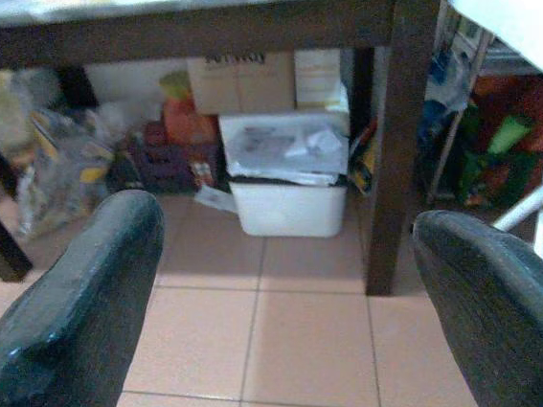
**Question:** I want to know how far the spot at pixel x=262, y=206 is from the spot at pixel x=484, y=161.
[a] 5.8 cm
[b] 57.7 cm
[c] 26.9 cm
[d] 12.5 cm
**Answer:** [b] 57.7 cm

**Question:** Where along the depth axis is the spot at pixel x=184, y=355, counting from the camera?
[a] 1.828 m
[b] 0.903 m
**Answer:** [b] 0.903 m

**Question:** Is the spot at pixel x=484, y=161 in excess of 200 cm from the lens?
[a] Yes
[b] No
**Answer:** [b] No

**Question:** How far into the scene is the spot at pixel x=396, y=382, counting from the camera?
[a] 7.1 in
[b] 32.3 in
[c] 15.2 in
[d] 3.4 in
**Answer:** [b] 32.3 in

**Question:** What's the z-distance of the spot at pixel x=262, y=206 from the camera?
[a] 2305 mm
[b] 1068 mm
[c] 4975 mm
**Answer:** [b] 1068 mm

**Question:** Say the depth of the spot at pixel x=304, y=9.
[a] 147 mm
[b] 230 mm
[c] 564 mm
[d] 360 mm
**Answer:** [c] 564 mm

